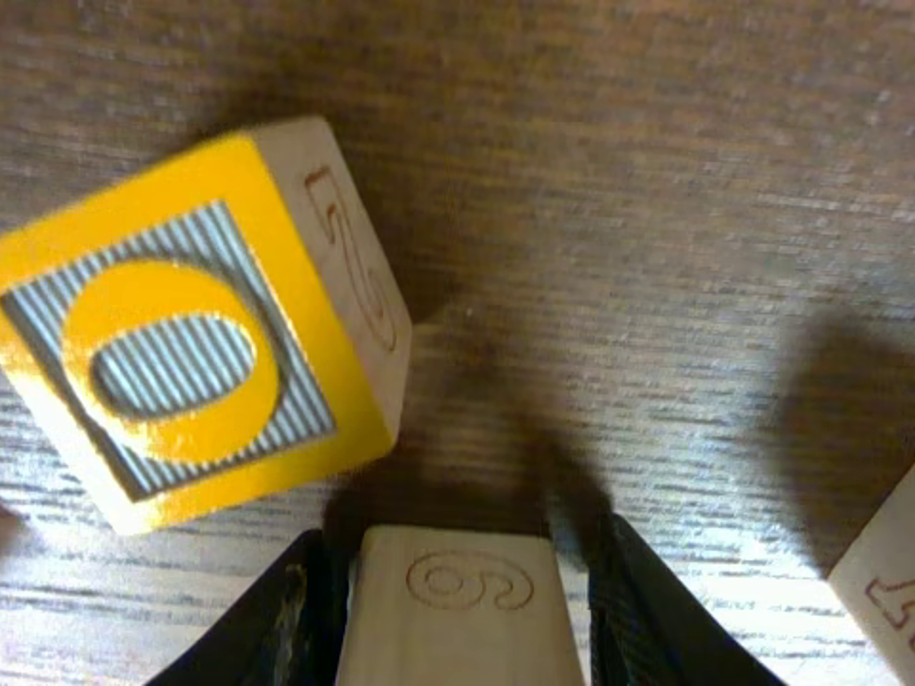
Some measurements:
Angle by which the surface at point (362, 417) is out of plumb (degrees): 83°
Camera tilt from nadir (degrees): 21°
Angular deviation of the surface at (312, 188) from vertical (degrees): 1°
